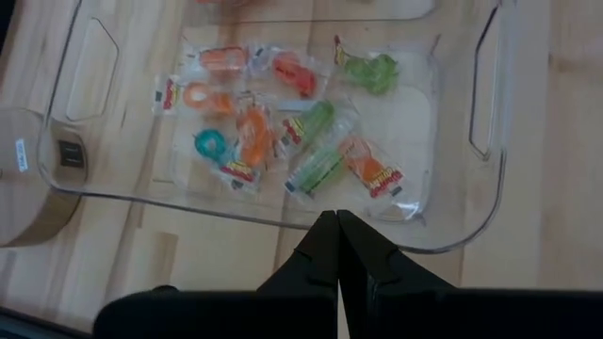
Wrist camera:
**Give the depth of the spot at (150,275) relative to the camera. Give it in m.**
0.273 m

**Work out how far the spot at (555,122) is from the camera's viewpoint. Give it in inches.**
8.5 in

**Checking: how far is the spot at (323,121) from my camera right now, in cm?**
25.6 cm

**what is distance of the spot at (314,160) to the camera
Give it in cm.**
25.3 cm

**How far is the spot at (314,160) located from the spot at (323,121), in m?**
0.034 m

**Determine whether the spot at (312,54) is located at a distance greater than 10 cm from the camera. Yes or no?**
yes

